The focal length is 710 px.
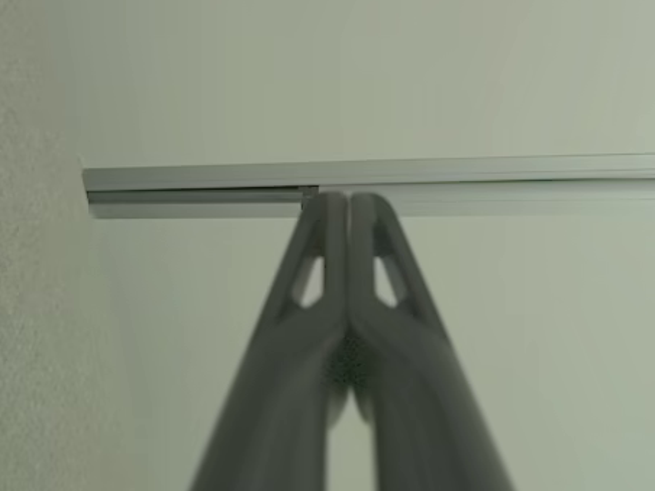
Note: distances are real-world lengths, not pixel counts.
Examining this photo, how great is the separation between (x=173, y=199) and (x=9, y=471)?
475 mm

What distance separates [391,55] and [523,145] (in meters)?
0.172

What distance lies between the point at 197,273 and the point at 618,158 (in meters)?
0.478

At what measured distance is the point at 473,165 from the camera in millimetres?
738

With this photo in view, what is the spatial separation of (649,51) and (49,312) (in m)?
0.590

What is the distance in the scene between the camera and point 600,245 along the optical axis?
2.577 feet

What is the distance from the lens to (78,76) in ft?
2.276

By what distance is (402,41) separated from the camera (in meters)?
0.670

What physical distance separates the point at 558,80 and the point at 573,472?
54.9 cm

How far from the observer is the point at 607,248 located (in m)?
0.787

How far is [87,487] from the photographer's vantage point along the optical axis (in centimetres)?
41.6

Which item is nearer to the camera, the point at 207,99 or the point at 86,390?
the point at 86,390

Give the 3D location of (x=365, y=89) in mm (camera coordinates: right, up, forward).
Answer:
(40, 159, 698)

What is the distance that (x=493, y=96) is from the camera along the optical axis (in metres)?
0.697

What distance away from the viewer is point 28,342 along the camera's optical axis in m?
0.342

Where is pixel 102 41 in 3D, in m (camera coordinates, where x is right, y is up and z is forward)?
(-0.216, 0.199, 0.678)

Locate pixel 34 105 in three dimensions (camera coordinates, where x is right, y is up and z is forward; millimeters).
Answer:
(-146, 71, 357)

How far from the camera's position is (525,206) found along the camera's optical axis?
76.5 centimetres

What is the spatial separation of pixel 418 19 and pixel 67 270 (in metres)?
0.418
